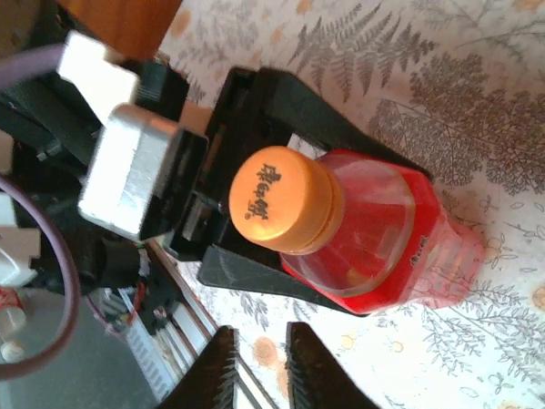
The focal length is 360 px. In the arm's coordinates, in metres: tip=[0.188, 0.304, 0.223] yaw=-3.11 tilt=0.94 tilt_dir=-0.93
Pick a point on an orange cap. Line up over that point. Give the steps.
Orange cap: at (285, 195)
Where the gripper would land: (442, 322)
Offset right in the picture ≈ 0.012 m, after correcting for the viewing angle (in raw pixels, the point is left of the landing spot)
Offset up in the picture ≈ 0.038 m
Picture right, in the arm's axes = (cos(yaw), sin(yaw)) = (cos(-3.11), sin(-3.11)) = (-1.000, -0.032)
Picture up, in the arm's axes = (-sin(yaw), cos(yaw)) = (0.032, -1.000)
Move = offset right * picture right + offset up * picture up = 0.012 * (-1.000, -0.032) + 0.038 * (0.032, -1.000) = (-0.011, -0.038) m
Target = tip + move = (0.188, 0.304) + (-0.011, -0.038) = (0.177, 0.266) m
Distance to move = sqrt((-0.011)^2 + (-0.038)^2) = 0.040 m
Lined up to begin with (within 0.02 m)? 0.040 >= 0.02, so no
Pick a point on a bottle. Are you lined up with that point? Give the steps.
Bottle: at (358, 225)
Where the gripper would land: (442, 322)
Offset right in the picture ≈ 0.019 m, after correcting for the viewing angle (in raw pixels, the point is left of the landing spot)
Offset up in the picture ≈ 0.034 m
Picture right, in the arm's axes = (cos(yaw), sin(yaw)) = (cos(-3.11), sin(-3.11)) = (-1.000, -0.032)
Picture up, in the arm's axes = (-sin(yaw), cos(yaw)) = (0.032, -1.000)
Move = offset right * picture right + offset up * picture up = 0.019 * (-1.000, -0.032) + 0.034 * (0.032, -1.000) = (-0.018, -0.035) m
Target = tip + move = (0.188, 0.304) + (-0.018, -0.035) = (0.170, 0.269) m
Distance to move = sqrt((-0.018)^2 + (-0.035)^2) = 0.039 m
Lined up (within 0.02 m)? 0.039 >= 0.02, so no
